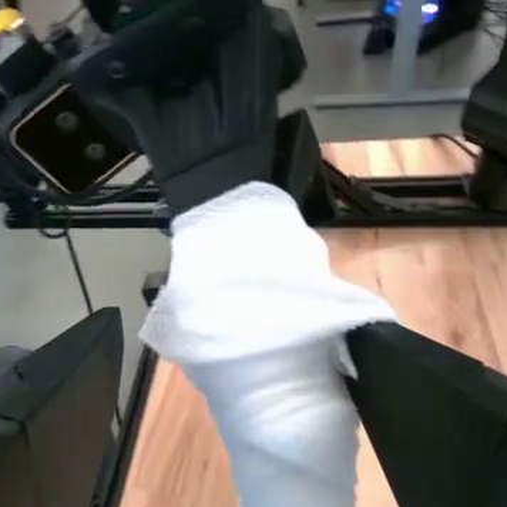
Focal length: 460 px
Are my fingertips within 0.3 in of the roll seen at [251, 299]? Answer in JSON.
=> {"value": false}
